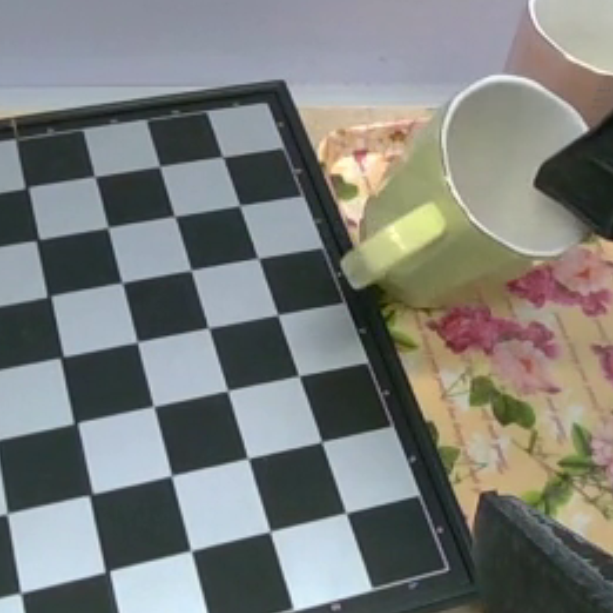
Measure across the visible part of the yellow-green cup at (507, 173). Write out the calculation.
Physical size ≈ 11.9 cm
Edges: (415, 305), (560, 99)
Size in pixels = sqrt((560 - 415)^2 + (305 - 99)^2) = 252 px
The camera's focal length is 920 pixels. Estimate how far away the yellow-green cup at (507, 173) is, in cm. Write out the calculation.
Depth = focal length * physical size / size in pixels = 920 * 11.9 / 252 = 43.4 cm
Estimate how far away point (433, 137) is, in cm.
41.3
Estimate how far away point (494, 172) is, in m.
0.442
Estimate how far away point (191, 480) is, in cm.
40.8
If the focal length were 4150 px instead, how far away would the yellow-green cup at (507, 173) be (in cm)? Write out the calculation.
Depth = focal length * physical size / size in pixels = 4150 * 11.9 / 252 = 196.0 cm
